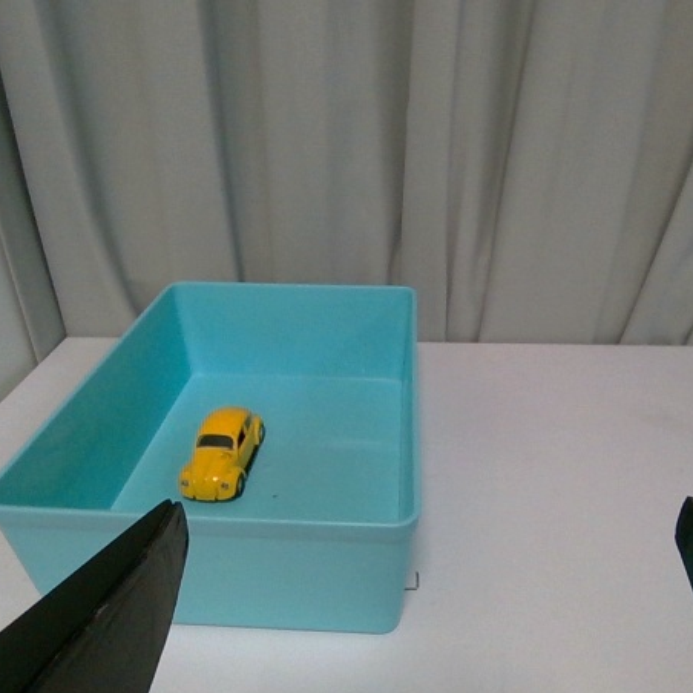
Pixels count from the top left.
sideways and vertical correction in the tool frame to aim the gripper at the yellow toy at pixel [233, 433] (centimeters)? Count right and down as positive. -11.0, 20.1
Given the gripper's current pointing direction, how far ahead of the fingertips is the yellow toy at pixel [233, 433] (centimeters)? 30.5
